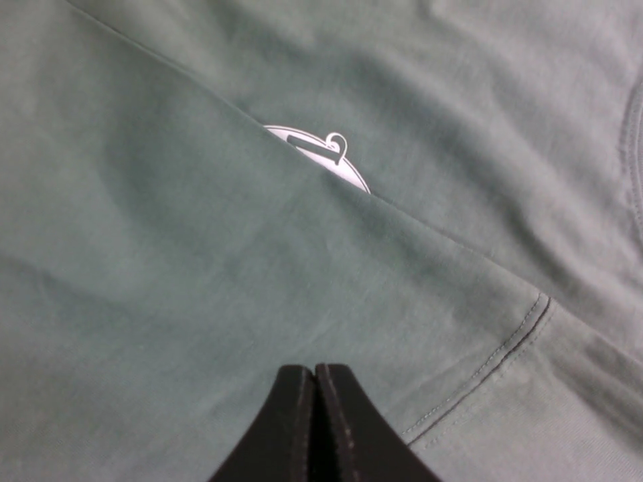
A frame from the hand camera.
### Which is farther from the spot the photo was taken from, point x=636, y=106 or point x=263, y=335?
point x=636, y=106

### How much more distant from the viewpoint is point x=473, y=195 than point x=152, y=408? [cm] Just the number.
3.2

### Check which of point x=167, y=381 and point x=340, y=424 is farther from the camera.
point x=167, y=381

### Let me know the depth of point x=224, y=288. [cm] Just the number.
21.4

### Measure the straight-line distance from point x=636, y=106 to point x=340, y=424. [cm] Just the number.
22.2

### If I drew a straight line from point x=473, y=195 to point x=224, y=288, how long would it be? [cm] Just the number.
10.1

